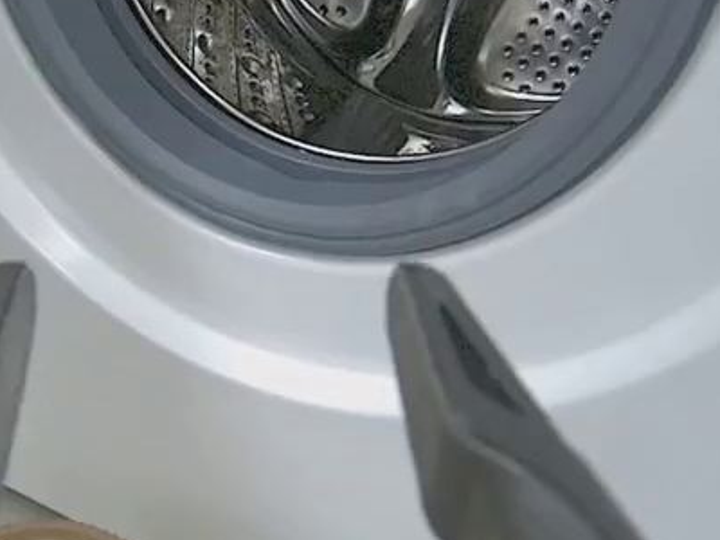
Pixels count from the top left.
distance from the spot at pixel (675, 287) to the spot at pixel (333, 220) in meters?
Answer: ~0.148 m
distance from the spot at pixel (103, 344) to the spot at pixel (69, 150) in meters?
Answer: ~0.119 m
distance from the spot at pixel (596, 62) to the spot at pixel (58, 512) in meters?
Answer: ~0.487 m
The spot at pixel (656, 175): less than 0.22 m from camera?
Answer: no
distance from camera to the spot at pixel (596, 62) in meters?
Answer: ~0.348 m
